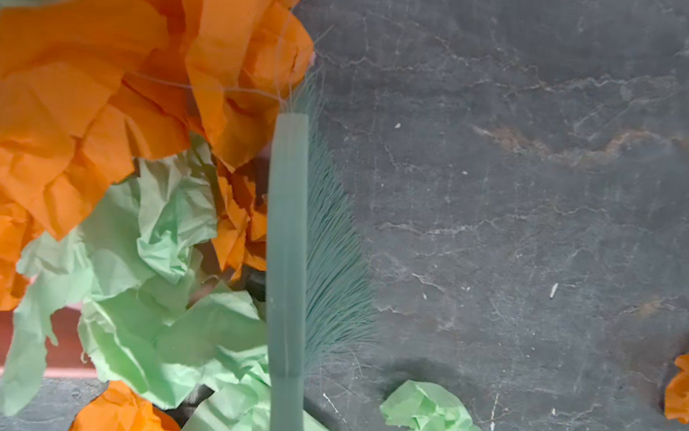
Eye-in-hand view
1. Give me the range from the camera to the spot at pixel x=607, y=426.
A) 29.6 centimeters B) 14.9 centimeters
A
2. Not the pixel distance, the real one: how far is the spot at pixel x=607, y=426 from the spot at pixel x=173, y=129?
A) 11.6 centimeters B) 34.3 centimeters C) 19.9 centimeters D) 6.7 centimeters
B
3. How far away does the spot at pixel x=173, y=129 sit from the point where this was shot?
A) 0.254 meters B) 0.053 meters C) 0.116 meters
C
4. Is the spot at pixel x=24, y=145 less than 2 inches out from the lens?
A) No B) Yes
A
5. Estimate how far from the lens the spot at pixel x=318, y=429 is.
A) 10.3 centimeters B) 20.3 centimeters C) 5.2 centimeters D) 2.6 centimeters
B
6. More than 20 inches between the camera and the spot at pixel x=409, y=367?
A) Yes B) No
B
